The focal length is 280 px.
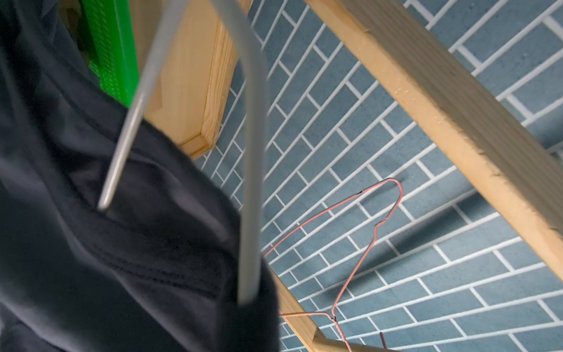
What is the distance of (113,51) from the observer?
0.267m

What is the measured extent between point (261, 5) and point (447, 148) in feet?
1.524

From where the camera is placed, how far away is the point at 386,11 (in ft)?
0.644

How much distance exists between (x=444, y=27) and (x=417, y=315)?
462mm

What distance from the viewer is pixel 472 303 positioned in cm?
50.7

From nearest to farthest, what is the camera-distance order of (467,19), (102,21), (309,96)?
(102,21) → (467,19) → (309,96)

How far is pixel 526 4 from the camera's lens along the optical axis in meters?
0.366

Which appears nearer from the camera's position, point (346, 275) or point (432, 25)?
point (432, 25)

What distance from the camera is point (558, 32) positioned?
361mm

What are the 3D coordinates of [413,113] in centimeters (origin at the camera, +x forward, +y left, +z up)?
(18.5, -7.6, 3.4)

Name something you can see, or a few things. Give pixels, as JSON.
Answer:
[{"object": "hanger", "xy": [254, 146]}]

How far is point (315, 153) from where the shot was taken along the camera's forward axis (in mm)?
577

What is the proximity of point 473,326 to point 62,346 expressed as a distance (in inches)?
24.17

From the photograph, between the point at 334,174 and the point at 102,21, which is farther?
the point at 334,174

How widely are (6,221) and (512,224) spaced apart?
261 mm

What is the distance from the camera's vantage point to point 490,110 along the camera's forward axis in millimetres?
191

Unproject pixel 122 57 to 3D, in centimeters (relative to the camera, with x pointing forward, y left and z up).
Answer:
(26.5, 15.9, 11.0)

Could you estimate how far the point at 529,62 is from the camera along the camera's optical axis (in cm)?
38.0
